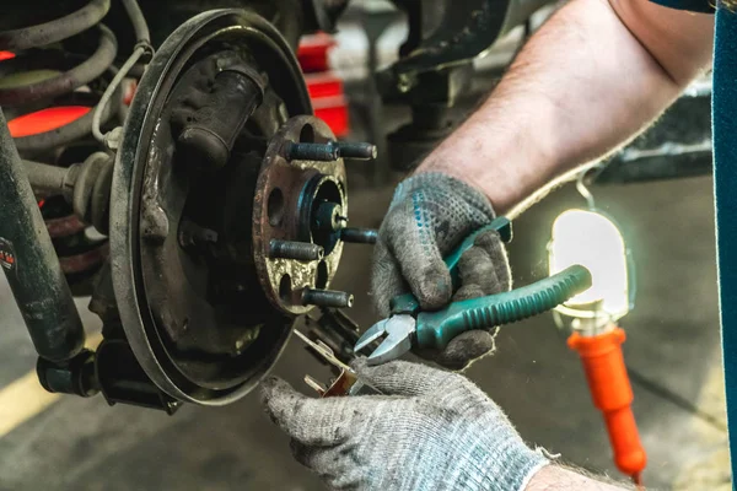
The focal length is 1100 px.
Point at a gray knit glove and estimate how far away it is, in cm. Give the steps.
Location: (425, 249)
Opposite edges: (420, 176), (462, 367)
Size in pixels = sqrt((462 - 420)^2 + (367 - 176)^2) = 196 px
True size: about 15.1 cm
Distance = focal length * true size / size in pixels = 1100 * 15.1 / 196 = 84.7 cm
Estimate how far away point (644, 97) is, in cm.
99.3
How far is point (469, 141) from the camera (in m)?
0.957
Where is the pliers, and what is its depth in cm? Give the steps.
Location: (467, 311)
Opposite edges: (354, 347), (585, 269)
Size in pixels = sqrt((585 - 354)^2 + (347 - 269)^2) = 244 px
True size: about 16.8 cm
Distance = focal length * true size / size in pixels = 1100 * 16.8 / 244 = 75.7 cm
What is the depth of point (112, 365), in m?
0.871
